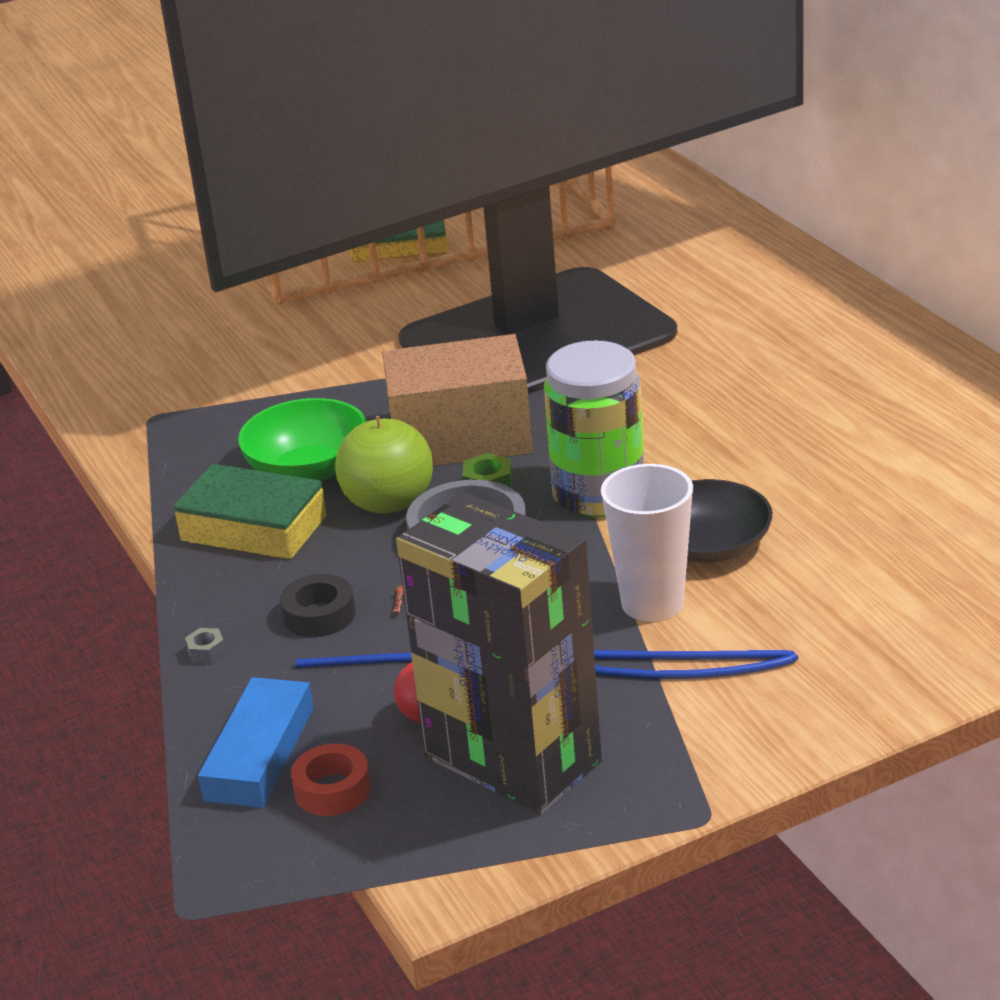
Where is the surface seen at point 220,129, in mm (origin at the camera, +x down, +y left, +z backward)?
(-294, 222, -1622)

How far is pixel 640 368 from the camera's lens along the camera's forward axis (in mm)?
1820

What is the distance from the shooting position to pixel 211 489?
1.642m

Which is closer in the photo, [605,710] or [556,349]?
[605,710]

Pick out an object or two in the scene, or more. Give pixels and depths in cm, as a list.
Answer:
- bowl (725, 520): 160.1 cm

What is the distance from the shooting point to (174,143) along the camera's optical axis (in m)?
2.340

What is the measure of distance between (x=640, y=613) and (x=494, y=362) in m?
0.299

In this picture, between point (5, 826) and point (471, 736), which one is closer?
point (471, 736)

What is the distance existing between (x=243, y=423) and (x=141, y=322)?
239 millimetres

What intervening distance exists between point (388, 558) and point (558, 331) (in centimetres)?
36.2

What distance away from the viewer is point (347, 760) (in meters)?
1.377

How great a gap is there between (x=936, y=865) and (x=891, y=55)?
88.1cm

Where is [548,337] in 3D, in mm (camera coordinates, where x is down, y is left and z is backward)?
(-148, -44, -1860)

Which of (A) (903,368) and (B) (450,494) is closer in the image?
(B) (450,494)

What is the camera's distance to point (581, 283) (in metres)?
1.944

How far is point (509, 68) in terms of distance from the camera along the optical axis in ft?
5.682

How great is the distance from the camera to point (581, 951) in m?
2.392

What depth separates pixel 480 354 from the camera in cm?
171.3
